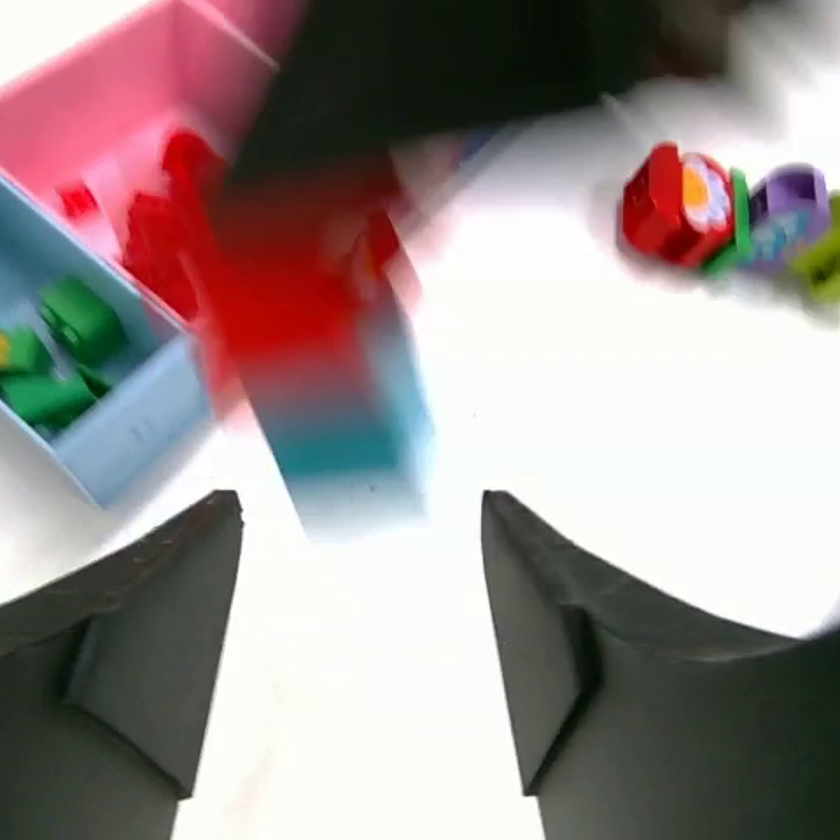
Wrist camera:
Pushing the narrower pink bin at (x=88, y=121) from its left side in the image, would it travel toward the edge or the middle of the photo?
the middle
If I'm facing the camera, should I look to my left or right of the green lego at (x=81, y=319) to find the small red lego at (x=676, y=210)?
left
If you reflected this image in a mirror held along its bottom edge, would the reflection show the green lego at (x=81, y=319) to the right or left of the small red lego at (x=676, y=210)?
left
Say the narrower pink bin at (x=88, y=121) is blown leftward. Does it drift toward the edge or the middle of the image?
the edge
